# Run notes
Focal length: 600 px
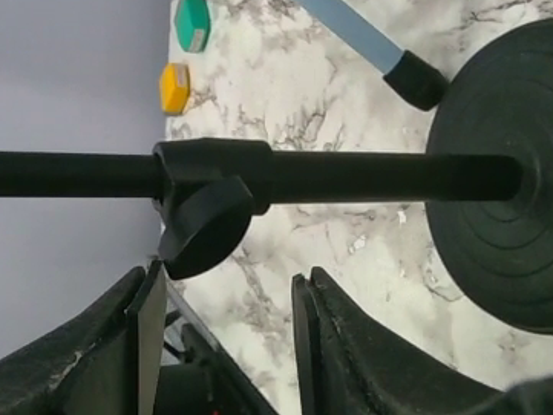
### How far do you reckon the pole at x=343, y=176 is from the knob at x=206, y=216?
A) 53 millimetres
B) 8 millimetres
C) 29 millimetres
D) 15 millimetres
A

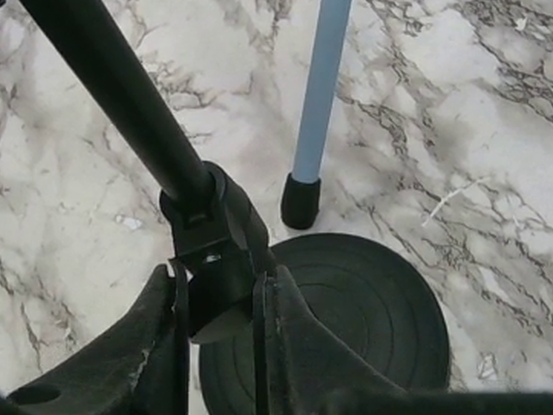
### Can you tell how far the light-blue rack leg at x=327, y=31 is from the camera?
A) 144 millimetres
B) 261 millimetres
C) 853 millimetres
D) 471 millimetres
B

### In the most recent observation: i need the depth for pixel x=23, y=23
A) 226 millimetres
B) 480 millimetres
B

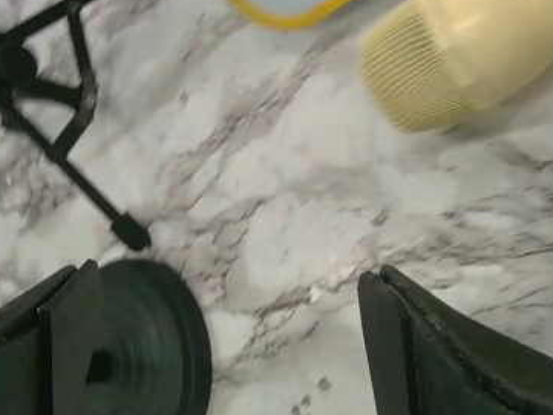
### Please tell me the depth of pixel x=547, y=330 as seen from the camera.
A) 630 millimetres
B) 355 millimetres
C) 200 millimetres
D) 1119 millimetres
C

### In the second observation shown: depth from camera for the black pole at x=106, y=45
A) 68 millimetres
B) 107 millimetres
B

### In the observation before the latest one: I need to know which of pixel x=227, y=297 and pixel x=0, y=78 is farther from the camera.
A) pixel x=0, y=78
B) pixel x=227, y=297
A

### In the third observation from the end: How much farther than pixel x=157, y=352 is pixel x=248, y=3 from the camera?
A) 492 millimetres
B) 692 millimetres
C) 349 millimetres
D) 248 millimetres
C

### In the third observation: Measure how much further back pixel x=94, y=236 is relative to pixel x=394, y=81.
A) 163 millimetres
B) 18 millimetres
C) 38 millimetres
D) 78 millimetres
A

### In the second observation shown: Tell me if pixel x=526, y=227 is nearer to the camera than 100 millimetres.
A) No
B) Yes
A

